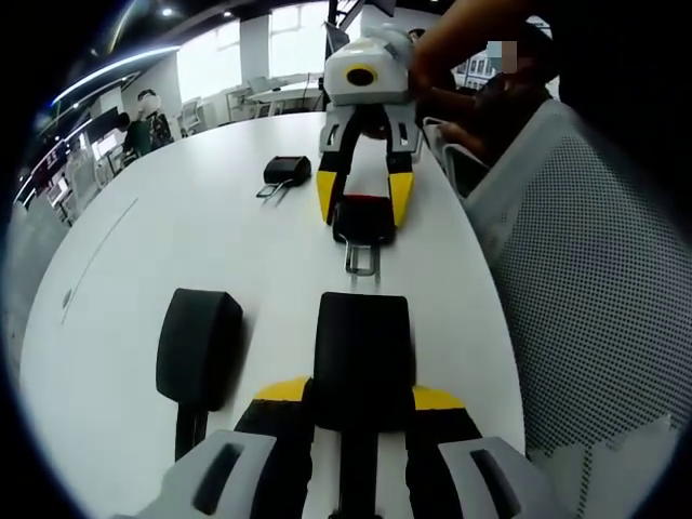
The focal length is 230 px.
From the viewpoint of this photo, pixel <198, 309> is 115 millimeters away.
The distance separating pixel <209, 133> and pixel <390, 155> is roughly 677 millimeters.
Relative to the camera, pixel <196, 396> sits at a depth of 90 millimeters.
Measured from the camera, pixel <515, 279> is 178 millimeters away.
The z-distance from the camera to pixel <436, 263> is 183 millimeters.
